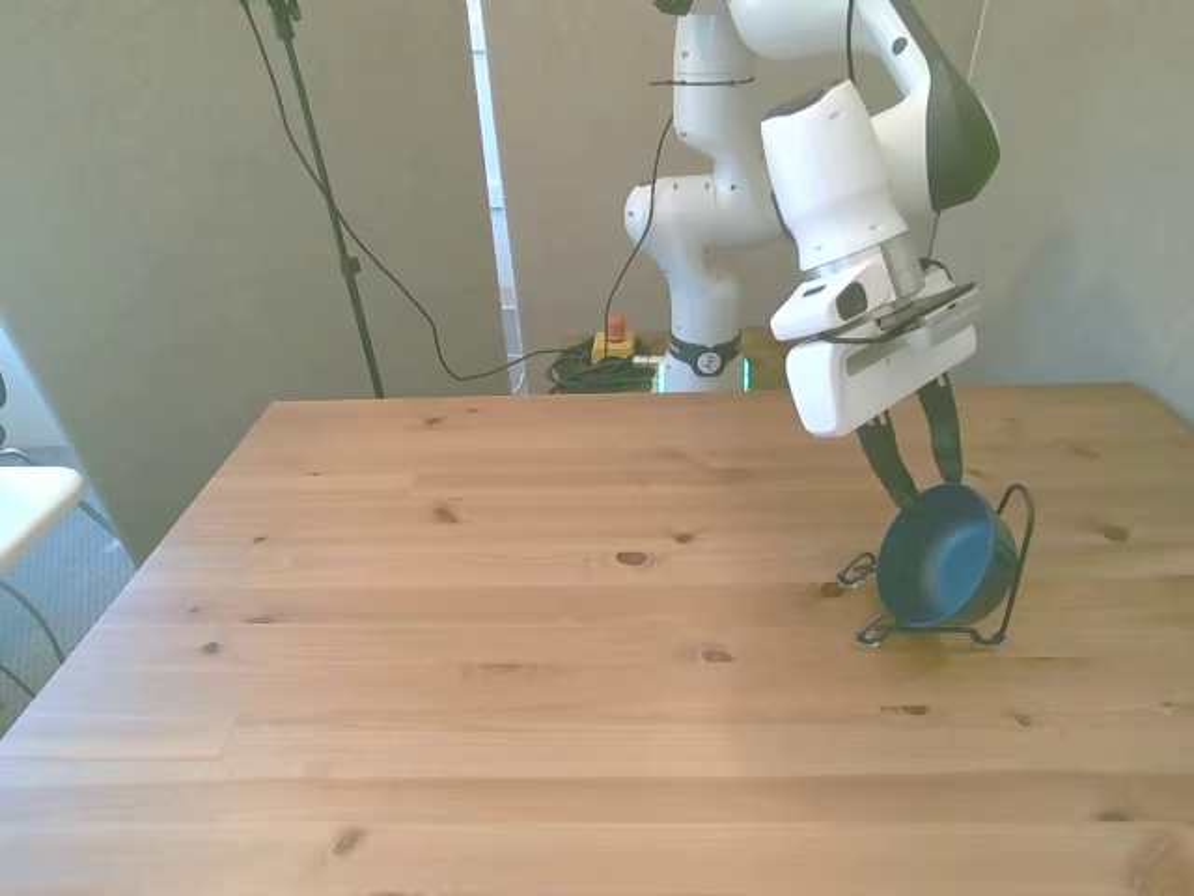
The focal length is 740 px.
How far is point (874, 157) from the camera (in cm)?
55.1
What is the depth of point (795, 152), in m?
0.56
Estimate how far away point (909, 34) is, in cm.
63.2
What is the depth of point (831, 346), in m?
0.55
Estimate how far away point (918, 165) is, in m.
0.60
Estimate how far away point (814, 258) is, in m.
0.58
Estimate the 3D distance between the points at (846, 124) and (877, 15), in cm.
18.9
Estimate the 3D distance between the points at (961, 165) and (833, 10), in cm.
20.7
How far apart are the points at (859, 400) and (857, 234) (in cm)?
12.5
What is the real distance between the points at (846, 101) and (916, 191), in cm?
11.1
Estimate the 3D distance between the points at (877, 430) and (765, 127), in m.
0.25
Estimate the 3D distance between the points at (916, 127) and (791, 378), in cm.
23.0
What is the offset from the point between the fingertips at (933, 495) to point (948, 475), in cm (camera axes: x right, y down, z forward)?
2.2, -1.7, 1.8
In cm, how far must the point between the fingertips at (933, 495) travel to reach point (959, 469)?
3.5
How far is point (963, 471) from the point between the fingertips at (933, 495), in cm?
3.5
